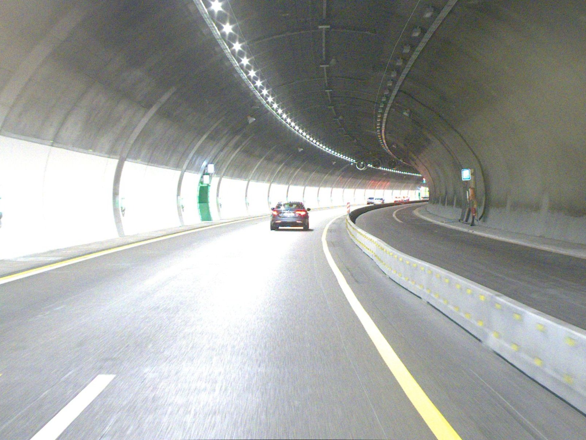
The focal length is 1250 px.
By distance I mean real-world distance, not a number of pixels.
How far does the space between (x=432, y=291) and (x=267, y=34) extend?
1160 inches

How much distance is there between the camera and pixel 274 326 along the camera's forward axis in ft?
49.5

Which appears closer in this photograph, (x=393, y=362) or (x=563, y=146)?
(x=393, y=362)

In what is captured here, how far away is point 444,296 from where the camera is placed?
17772 millimetres

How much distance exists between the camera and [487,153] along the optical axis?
6766 cm

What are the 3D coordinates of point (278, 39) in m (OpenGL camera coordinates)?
(-0.59, 7.12, -49.88)

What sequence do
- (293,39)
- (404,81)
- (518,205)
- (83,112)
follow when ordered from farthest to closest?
(404,81) → (518,205) → (293,39) → (83,112)

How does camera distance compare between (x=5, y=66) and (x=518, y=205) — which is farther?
(x=518, y=205)

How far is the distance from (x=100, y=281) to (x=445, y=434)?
1542 cm

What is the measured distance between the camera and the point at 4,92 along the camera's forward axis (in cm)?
2775

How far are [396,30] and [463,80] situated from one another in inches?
279

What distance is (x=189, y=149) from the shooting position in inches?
2528

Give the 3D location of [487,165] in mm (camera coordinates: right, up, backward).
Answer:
(10873, 3016, -70281)

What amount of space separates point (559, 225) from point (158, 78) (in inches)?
632

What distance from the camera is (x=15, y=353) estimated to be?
12315mm

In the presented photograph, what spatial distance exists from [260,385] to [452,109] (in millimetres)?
56758

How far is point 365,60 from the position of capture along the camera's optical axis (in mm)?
59980

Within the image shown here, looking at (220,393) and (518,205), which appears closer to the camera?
(220,393)

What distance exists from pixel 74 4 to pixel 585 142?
67.6 feet

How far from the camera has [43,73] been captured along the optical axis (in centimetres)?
2985

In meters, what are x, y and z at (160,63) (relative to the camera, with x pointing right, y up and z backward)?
(-4.34, 5.09, -40.99)

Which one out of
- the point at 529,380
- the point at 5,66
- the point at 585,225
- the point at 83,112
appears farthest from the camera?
the point at 585,225

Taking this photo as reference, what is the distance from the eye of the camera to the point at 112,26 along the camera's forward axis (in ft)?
104
